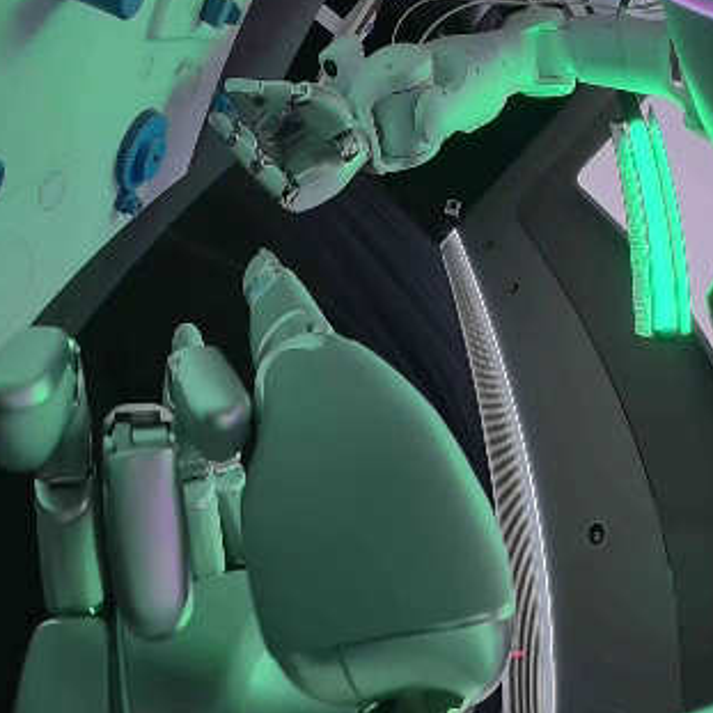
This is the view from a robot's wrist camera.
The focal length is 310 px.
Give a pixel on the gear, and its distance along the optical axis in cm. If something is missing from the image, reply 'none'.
(140, 147), 19 cm
